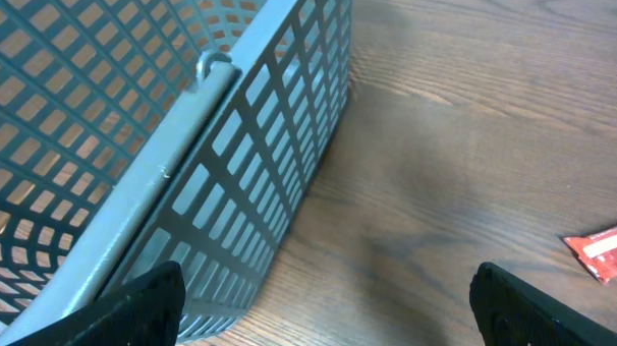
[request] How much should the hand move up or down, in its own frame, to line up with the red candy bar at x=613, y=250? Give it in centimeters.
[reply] 15.7 centimeters down
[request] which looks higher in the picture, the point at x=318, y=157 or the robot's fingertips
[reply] the point at x=318, y=157
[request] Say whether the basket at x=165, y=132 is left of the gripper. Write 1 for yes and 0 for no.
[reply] 1
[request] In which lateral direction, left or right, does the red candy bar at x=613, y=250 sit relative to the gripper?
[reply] right
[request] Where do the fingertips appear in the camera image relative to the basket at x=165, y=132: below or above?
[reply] below
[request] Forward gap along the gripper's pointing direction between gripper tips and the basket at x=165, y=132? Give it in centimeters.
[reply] 4.7 centimeters
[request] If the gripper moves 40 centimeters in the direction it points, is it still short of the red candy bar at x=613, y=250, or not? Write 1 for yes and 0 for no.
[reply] 0
